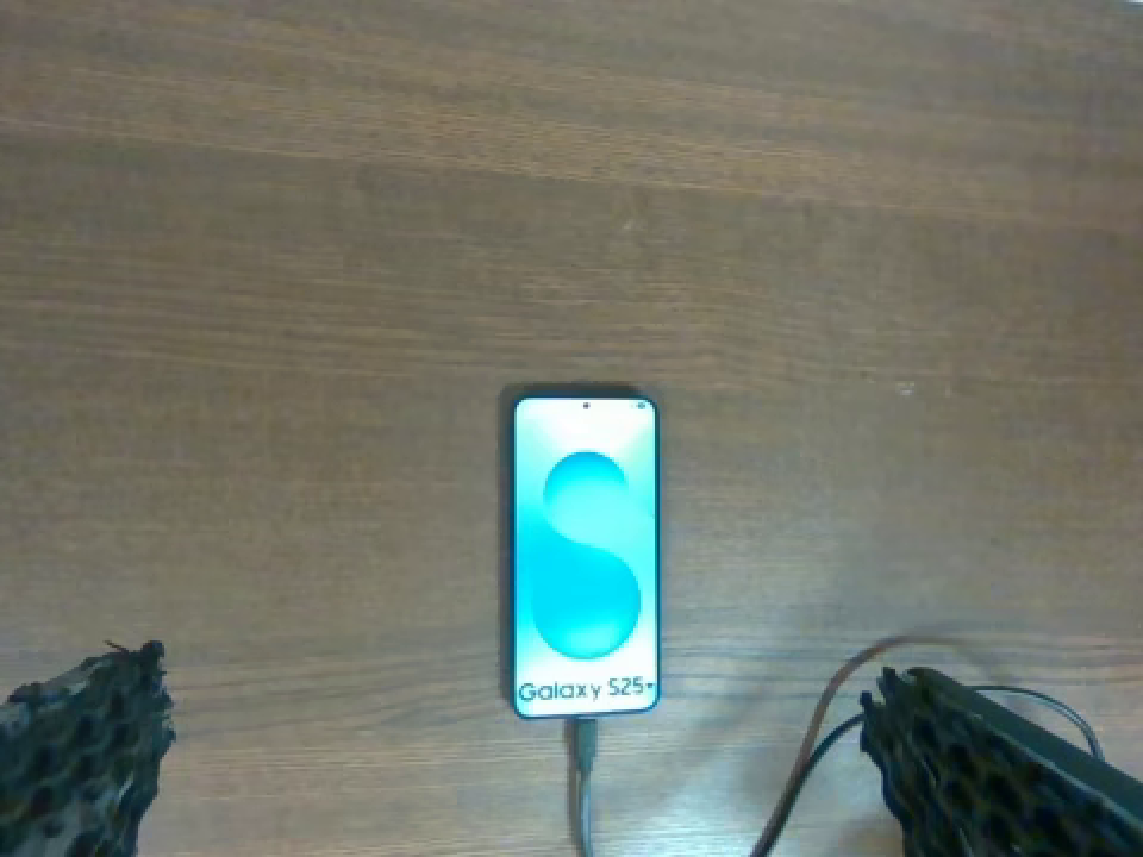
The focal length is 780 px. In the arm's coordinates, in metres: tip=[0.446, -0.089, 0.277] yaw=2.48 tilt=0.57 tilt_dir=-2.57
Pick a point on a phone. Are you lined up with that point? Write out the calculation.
Phone: at (584, 503)
Going straight down, the gripper lands at: (410, 543)
Error right in the image ≈ 0.084 m
Error up in the image ≈ 0.020 m
Image right, in the arm's axes = (cos(yaw), sin(yaw)) = (cos(2.48), sin(2.48)) = (-0.789, 0.614)
Image up, in the arm's axes = (-sin(yaw), cos(yaw)) = (-0.614, -0.789)
Move = error right × image right + error up × image up = 0.084 × (-0.789, 0.614) + 0.020 × (-0.614, -0.789) = (-0.079, 0.036) m
Target = tip + move = (0.446, -0.089) + (-0.079, 0.036) = (0.367, -0.053) m
Length of the move = √((-0.079)² + 0.036²) = 0.087 m
Lined up (within 0.02 m)? 0.087 ≥ 0.02, so no
